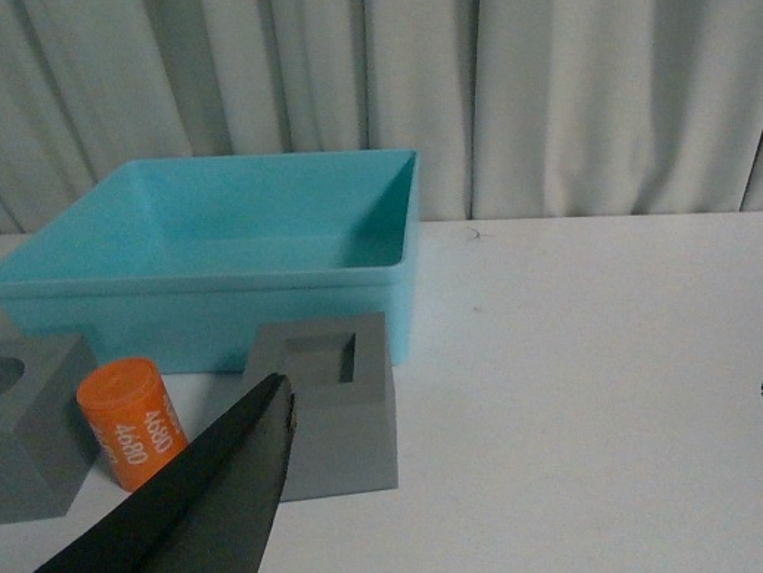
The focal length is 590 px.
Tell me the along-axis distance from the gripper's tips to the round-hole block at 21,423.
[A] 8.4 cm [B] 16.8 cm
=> [B] 16.8 cm
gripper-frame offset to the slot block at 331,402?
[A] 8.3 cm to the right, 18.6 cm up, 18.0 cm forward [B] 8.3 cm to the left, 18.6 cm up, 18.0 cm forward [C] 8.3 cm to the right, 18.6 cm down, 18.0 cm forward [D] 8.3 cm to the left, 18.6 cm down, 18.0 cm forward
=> [D] 8.3 cm to the left, 18.6 cm down, 18.0 cm forward
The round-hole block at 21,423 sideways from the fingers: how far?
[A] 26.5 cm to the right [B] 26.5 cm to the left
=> [B] 26.5 cm to the left
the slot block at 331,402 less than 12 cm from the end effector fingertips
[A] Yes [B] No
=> [B] No
